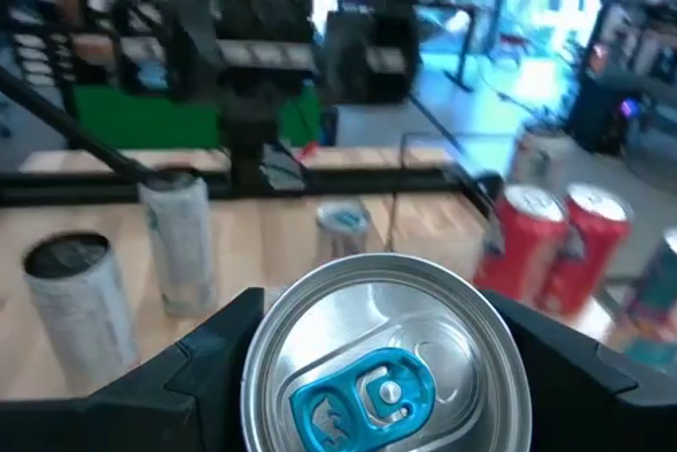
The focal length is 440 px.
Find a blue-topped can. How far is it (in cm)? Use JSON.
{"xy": [385, 389], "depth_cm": 7.3}
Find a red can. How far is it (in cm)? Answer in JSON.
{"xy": [527, 230], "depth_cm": 37.5}
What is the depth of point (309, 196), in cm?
70.3
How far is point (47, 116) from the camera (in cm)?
55.1
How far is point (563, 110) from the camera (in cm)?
372.7
